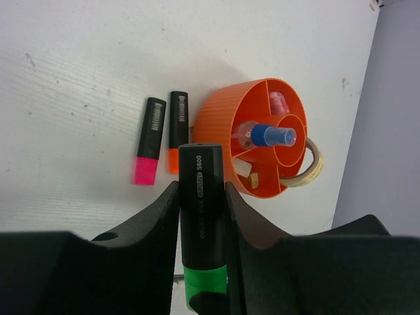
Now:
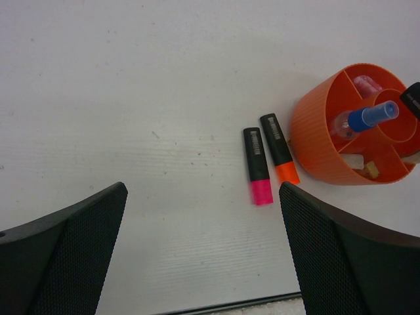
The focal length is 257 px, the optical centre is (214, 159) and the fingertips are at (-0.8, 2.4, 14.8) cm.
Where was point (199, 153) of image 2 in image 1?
[85, 105]
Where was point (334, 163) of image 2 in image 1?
[224, 164]
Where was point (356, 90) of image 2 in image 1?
[269, 104]
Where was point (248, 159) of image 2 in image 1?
[142, 131]
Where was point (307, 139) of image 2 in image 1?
[209, 133]
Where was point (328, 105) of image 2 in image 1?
[240, 109]
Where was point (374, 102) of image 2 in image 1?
[279, 122]
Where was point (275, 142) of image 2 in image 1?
[178, 123]
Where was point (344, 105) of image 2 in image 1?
[254, 114]
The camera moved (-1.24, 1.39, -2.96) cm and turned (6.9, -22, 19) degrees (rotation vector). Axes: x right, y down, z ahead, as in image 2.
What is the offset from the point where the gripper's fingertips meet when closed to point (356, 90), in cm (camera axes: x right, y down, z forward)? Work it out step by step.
Match in image 1: (269, 104)
Lens distortion: small
Without the rotation = (269, 104) rotated by (-6.9, 22, -19) degrees = (362, 95)
Parallax in x = 362 - 356 = 6 px, too small to triangulate
Estimated depth ≈ 30.0 cm
Right of the camera ≈ 16.9 cm
Down from the camera ≈ -8.1 cm
From the fingertips = (right, down, depth) - fingertips = (16.9, -8.1, 30.0) - (-0.8, 2.4, 14.8) = (17.7, -10.5, 15.2) cm
Between the fingers? no
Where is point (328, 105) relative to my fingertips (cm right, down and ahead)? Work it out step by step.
Match in image 1: (240, 109)
Lens distortion: small
Without the rotation = (240, 109) rotated by (-6.9, 22, -19) degrees = (331, 113)
Parallax in y = 113 - 105 = 8 px, too small to triangulate
Estimated depth ≈ 33.8 cm
Right of the camera ≈ 15.2 cm
Down from the camera ≈ -7.1 cm
From the fingertips = (right, down, depth) - fingertips = (15.2, -7.1, 33.8) - (-0.8, 2.4, 14.8) = (16.0, -9.5, 19.0) cm
Between the fingers? no
